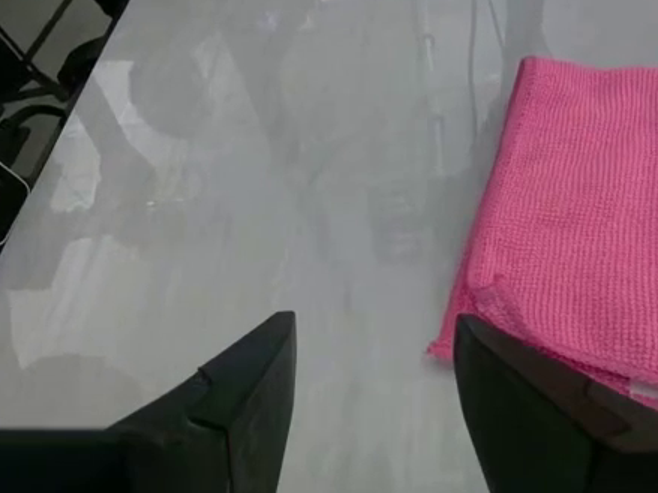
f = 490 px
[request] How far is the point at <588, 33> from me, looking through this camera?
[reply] It's about 9.5 inches away.
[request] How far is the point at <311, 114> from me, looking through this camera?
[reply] It's about 10.1 inches away.
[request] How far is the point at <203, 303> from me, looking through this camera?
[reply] It's about 8.2 inches away.
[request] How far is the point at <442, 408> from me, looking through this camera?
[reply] It's about 6.3 inches away.
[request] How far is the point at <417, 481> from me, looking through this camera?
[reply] It's about 5.9 inches away.
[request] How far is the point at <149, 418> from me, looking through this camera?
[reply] It's about 2.3 inches away.
